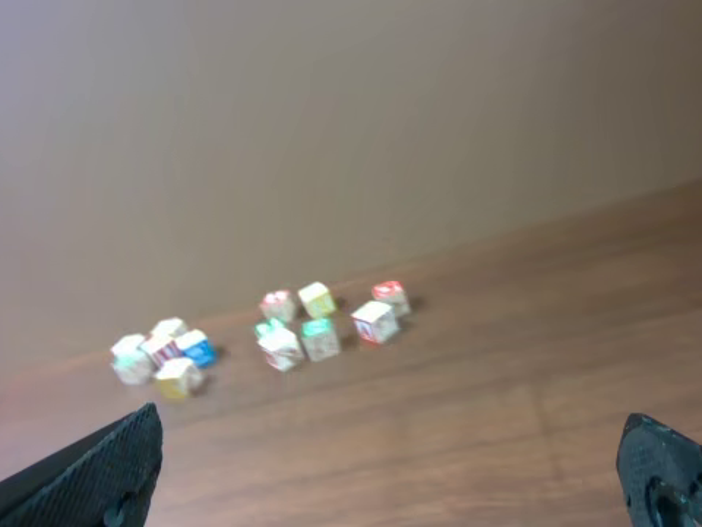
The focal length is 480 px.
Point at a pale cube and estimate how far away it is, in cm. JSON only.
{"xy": [373, 316], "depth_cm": 47.3}
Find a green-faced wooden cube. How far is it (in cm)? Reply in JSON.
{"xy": [318, 335], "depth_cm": 47.7}
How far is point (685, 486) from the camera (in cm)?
7.4
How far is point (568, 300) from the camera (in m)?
0.450
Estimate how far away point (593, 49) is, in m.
0.536
